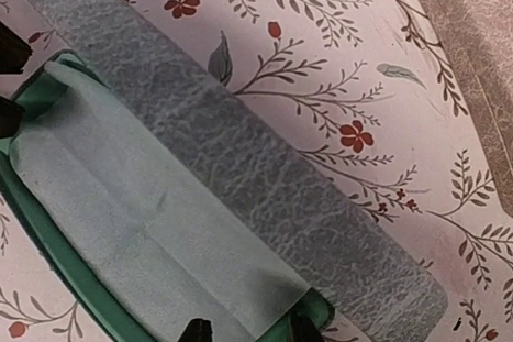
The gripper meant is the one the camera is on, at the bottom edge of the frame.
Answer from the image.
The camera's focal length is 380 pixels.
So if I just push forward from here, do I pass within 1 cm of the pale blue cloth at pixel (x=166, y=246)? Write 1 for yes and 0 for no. 0
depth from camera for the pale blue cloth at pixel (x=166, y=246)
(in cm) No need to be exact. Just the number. 14
